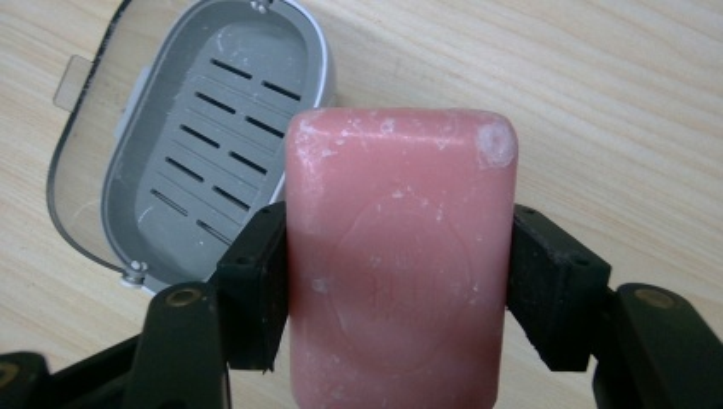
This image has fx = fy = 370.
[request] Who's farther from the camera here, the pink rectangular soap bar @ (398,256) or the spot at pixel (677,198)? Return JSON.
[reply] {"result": "spot at pixel (677,198)"}
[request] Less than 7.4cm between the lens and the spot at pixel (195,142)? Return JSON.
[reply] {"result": false}
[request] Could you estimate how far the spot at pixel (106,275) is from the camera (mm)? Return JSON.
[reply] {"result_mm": 210}
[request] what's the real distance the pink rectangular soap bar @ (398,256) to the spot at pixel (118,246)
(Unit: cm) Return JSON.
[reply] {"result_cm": 13.8}
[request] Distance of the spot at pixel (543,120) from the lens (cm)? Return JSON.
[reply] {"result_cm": 18.2}
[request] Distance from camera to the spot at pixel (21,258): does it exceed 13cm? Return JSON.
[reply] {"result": true}
